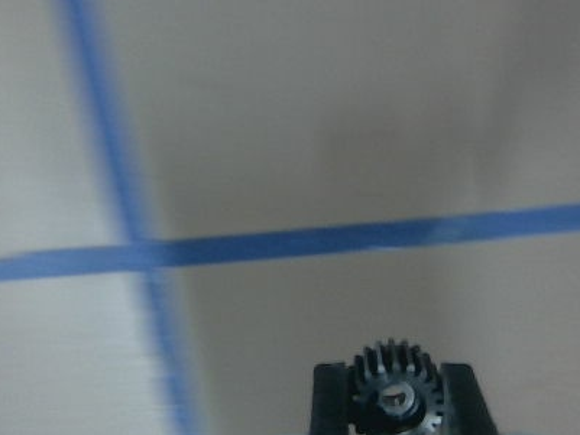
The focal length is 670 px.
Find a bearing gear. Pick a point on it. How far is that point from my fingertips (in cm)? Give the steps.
Where the fingertips would meet: pixel (392, 404), depth ≈ 16.0 cm
Bearing gear: pixel (397, 386), depth ≈ 14.6 cm
Ahead = object depth - fingertip depth = 14.6 - 16.0 = -1.4 cm
Right of the fingertips ≈ 0.0 cm
Down from the fingertips ≈ -0.9 cm
Total distance = sqrt(ahead^2 + right^2 + down^2) = sqrt((-1.4)^2 + 0.0^2 + (-0.9)^2) = 1.7 cm
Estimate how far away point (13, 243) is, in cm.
23.3
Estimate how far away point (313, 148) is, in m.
0.225
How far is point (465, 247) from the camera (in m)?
0.235
